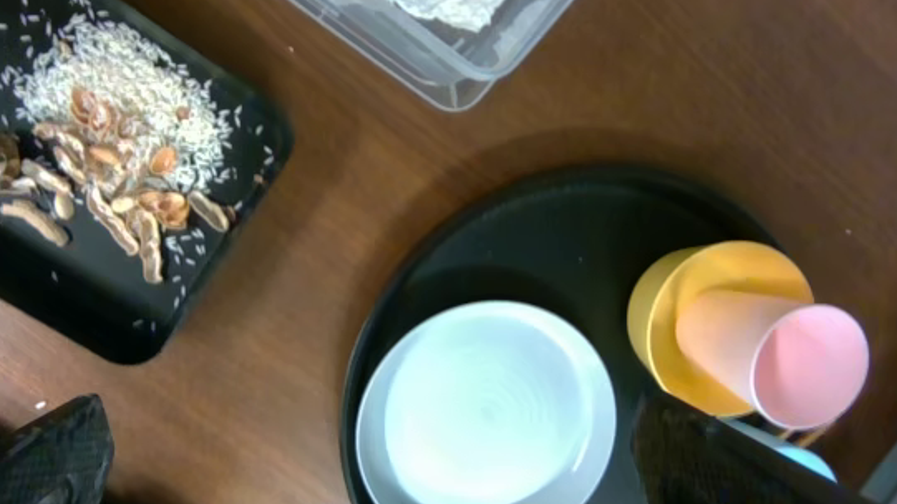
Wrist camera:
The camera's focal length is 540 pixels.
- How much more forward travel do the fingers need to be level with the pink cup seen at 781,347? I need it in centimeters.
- 18.3 centimeters
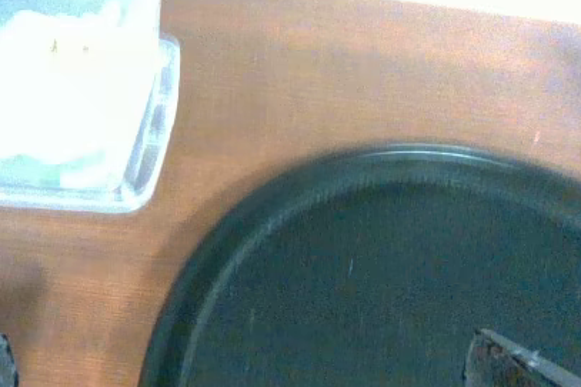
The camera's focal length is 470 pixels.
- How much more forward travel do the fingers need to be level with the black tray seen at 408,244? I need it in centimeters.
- 17.5 centimeters
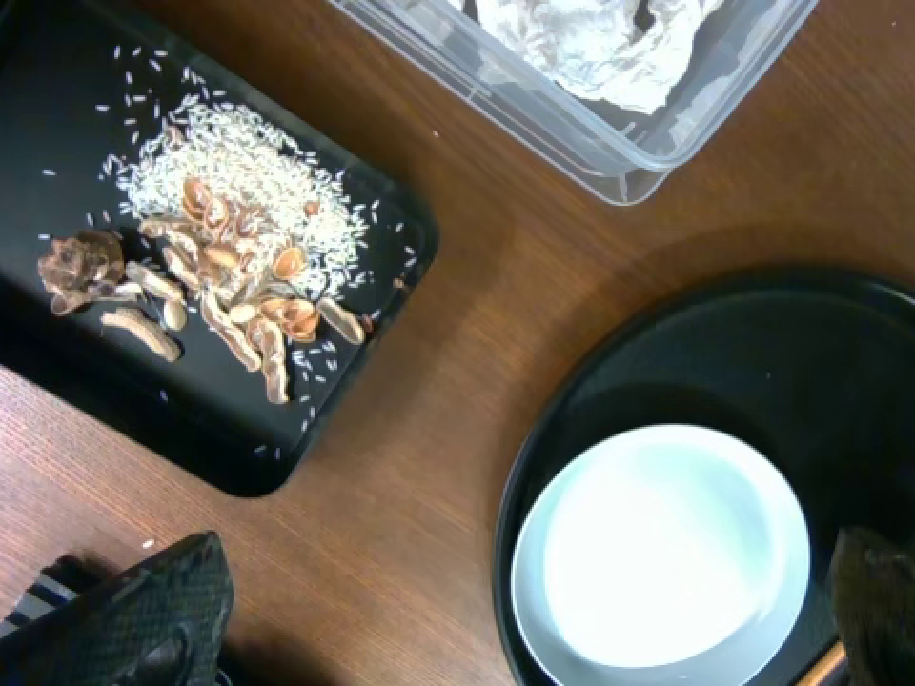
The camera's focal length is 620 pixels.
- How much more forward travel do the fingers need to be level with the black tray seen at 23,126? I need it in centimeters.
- 27.4 centimeters
